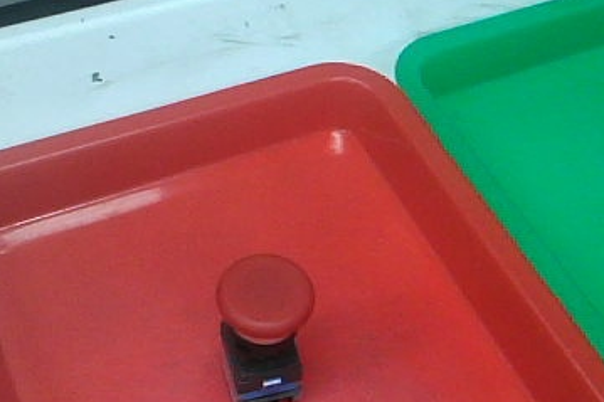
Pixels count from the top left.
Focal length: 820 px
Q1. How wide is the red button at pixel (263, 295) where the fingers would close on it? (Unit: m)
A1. 0.037m

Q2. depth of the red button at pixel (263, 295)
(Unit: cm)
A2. 31.5cm

